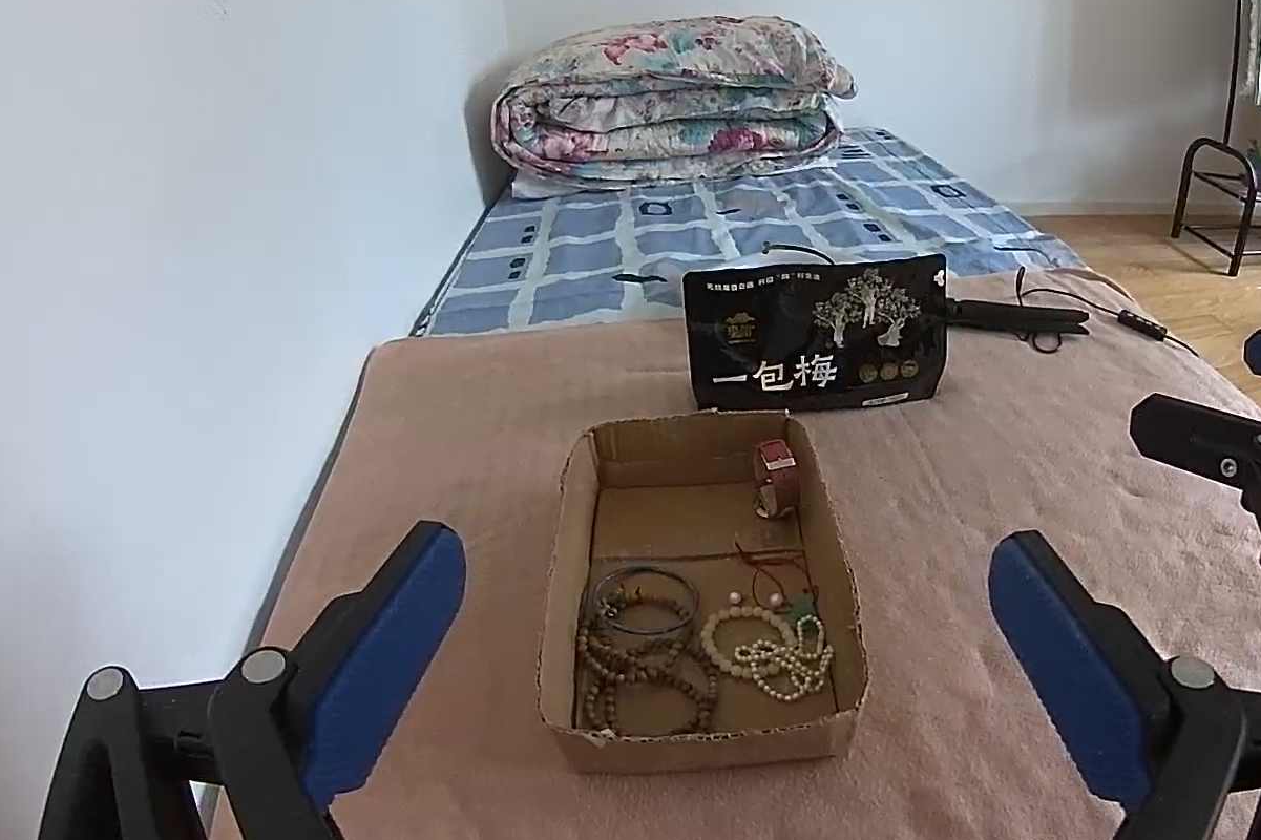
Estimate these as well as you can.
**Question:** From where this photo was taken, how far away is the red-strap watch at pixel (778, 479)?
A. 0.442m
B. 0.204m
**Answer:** A

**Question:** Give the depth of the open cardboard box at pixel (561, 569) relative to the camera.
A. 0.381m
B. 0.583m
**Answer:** A

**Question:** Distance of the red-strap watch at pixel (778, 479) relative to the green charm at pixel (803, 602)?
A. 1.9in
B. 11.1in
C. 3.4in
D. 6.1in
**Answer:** C

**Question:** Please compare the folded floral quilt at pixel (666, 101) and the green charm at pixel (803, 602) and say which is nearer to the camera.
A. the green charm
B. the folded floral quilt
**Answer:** A

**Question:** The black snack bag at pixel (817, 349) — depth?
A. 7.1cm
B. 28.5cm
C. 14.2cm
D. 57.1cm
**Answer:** D

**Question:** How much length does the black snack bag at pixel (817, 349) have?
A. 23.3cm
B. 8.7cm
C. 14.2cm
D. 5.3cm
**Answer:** A

